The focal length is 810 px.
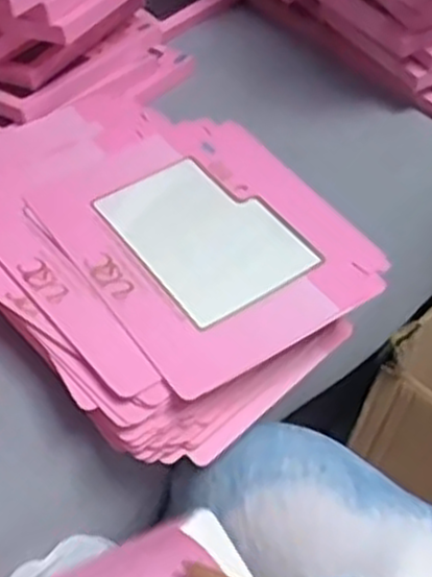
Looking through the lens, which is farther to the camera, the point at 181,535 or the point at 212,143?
the point at 212,143

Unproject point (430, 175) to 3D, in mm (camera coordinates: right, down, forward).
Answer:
(210, -111, 786)

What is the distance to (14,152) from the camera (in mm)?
686

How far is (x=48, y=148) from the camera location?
690mm

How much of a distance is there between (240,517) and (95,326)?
0.16m

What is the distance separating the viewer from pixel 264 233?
23.91 inches

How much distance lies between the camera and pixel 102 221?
617 millimetres

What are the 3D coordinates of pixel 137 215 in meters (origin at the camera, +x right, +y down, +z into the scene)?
(-0.059, -0.055, 0.616)

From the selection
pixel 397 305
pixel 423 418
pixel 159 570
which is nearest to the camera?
pixel 159 570

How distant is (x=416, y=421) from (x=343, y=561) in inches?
6.99

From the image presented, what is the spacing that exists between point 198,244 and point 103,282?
7.5 cm

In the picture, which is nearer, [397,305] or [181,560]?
[181,560]

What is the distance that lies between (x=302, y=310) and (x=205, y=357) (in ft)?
0.25

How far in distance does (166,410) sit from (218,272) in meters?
0.11

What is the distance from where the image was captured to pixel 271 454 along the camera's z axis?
1.861 feet

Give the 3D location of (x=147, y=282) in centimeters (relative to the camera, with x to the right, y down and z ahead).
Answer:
(-4.8, -0.5, 57.5)

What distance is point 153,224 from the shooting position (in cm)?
61.0

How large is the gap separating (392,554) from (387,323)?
256mm

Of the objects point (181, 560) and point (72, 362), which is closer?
point (181, 560)

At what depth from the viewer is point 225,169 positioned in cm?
65.5

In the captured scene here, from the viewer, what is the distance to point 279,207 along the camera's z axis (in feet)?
2.04

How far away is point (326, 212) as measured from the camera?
61.3 cm

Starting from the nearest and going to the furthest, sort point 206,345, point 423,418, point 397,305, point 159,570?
point 159,570, point 206,345, point 423,418, point 397,305
